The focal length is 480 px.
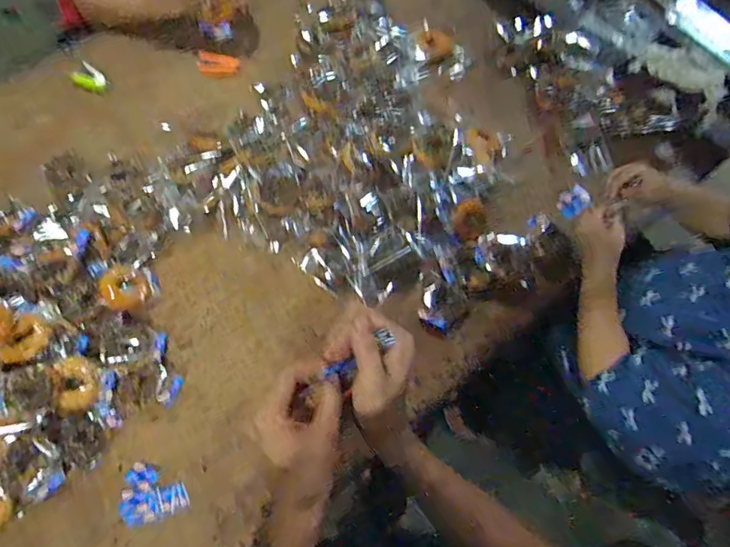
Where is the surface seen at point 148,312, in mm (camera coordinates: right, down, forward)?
(-418, 75, 901)

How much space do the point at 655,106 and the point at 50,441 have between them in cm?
140.5

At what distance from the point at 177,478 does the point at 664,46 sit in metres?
1.38

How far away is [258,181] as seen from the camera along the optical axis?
971 mm

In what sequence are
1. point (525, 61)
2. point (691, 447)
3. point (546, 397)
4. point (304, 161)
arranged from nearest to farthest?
point (691, 447) → point (546, 397) → point (304, 161) → point (525, 61)

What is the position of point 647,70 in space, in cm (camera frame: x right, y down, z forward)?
(63.9, -46.1, 110.7)

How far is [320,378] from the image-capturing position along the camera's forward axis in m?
0.45

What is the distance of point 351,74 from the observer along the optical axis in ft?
3.60

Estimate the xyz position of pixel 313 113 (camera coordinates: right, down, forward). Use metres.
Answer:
(-0.113, -0.347, 1.028)

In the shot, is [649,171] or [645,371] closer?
[645,371]

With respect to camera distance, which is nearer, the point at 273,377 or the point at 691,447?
the point at 691,447

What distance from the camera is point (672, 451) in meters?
0.77

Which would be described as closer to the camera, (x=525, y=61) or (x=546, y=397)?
(x=546, y=397)

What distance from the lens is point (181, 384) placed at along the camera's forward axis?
866 mm

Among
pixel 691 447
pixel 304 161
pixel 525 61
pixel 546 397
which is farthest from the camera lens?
pixel 525 61

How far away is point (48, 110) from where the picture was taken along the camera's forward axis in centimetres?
105.5

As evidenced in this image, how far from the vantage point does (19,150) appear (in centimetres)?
101.0

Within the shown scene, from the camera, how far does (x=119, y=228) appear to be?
3.014 feet

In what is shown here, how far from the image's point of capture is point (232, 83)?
45.29 inches

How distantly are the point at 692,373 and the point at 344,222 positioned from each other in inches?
25.28

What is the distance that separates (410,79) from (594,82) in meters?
0.45

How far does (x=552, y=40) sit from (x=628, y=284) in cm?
62.5

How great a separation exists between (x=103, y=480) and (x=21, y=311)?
1.088 ft
